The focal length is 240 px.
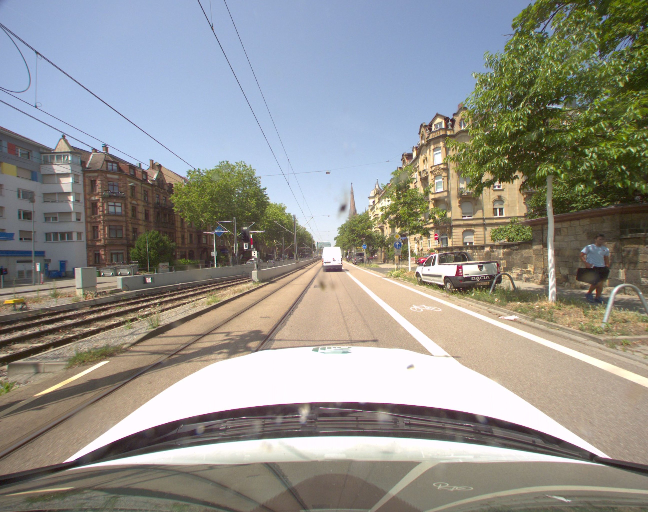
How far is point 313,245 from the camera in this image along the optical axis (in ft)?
217

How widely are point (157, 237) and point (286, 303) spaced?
38598mm

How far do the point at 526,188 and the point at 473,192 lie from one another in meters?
1.29

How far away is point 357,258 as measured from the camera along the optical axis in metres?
39.3

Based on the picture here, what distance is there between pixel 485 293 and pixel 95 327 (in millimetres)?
11816

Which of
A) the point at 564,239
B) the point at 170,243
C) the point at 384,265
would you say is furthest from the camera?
the point at 170,243

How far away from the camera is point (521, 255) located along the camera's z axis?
35.4 feet

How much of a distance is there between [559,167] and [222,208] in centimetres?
4718

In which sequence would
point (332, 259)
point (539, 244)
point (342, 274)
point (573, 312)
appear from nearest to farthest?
point (573, 312), point (539, 244), point (342, 274), point (332, 259)

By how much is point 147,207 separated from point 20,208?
557 inches

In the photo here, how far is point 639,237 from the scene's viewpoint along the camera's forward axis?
6666 mm

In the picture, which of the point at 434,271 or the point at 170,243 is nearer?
the point at 434,271

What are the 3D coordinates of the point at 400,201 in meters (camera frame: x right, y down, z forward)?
(4.66, -3.35, 15.62)

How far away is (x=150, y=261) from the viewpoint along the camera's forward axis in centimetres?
3574

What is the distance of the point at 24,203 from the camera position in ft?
108

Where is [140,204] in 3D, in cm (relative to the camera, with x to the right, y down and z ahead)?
(-3222, -853, 4145)

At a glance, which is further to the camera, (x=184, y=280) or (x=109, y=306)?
(x=184, y=280)

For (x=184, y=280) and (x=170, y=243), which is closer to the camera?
(x=184, y=280)

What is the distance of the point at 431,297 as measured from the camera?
28.3ft

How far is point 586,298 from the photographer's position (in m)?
6.50

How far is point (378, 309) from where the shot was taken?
695 cm

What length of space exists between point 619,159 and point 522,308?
3.39 metres

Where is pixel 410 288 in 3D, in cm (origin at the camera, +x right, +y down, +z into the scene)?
(375, 153, 1114)
